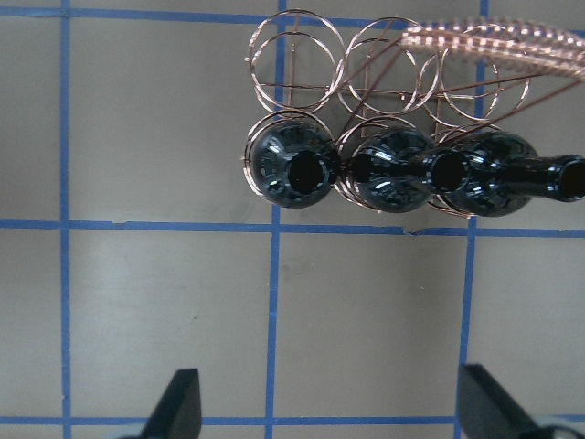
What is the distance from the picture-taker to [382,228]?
51.2cm

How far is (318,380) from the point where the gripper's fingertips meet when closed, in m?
0.391

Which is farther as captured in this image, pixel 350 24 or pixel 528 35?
pixel 350 24

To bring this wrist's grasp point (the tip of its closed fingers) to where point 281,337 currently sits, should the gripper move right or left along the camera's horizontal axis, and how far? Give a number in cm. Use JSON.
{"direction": "left", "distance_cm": 2.8}

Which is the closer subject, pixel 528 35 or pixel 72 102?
pixel 528 35

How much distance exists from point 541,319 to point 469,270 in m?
0.115

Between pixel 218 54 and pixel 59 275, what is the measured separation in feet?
1.041

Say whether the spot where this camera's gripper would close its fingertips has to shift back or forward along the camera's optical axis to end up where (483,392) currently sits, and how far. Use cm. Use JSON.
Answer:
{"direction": "back", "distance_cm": 3.5}

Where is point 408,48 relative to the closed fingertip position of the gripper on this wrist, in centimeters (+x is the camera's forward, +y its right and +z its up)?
(2.7, 3.8, 13.3)

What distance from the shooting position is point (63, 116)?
1.583 ft

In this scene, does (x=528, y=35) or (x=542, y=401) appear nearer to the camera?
(x=528, y=35)

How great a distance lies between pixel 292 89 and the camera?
49.1 cm

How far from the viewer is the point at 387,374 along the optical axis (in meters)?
0.528

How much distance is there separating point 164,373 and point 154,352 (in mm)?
28

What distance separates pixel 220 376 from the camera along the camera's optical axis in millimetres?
518

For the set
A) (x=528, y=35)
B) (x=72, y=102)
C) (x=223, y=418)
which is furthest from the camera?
(x=223, y=418)

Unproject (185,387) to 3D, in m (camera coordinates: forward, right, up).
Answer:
(0.129, -0.033, -0.051)

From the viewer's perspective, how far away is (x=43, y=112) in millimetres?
481

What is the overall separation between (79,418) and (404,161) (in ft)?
1.605

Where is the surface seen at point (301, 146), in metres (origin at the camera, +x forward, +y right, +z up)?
(0.320, 0.005, 0.055)

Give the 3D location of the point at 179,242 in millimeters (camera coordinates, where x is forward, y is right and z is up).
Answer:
(502, -135, -27)

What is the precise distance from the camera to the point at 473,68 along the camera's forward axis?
50.0 cm

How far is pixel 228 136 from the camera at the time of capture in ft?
1.618

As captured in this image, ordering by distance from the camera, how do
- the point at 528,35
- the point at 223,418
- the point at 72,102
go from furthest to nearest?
the point at 223,418 > the point at 72,102 > the point at 528,35

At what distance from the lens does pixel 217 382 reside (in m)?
0.519

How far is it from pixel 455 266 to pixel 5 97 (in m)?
0.561

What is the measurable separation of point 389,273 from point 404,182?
0.227 m
